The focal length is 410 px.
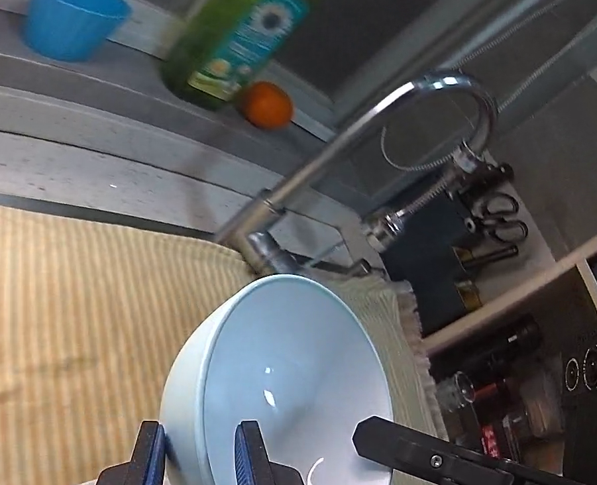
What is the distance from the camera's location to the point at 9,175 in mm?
312

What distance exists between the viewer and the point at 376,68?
0.71 m

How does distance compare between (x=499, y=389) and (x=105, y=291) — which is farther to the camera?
(x=499, y=389)

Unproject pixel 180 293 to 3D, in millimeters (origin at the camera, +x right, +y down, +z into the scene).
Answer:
(-102, 43, 340)

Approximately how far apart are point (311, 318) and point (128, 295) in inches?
7.41

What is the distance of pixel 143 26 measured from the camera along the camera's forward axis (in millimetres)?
444

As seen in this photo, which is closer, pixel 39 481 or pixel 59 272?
pixel 39 481

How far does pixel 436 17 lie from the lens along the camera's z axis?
644mm

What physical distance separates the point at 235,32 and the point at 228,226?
0.707 feet

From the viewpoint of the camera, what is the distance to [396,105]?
1.113 ft

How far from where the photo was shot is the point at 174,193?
475mm

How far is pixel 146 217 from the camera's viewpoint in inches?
16.34

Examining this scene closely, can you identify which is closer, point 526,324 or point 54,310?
point 54,310

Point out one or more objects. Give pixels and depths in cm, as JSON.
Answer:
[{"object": "orange", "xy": [266, 103], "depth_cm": 52.4}, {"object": "green soap bottle", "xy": [243, 20], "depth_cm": 39.0}]

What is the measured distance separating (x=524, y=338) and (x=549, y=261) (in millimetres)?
145

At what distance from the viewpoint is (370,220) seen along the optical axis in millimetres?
538

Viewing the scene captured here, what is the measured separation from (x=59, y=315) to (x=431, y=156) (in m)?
0.64

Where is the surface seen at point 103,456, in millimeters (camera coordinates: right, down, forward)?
(-117, 130, 203)
